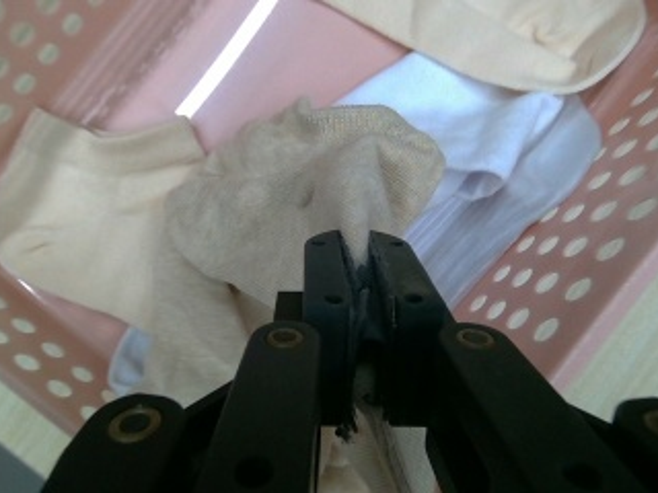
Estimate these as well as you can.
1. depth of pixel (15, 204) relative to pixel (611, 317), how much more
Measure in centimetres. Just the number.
6.5
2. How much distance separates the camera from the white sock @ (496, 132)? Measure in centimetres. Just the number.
16.9
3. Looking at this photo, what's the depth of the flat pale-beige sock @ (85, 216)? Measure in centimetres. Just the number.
18.8
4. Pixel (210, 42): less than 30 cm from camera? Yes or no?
yes
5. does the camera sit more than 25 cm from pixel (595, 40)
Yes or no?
no
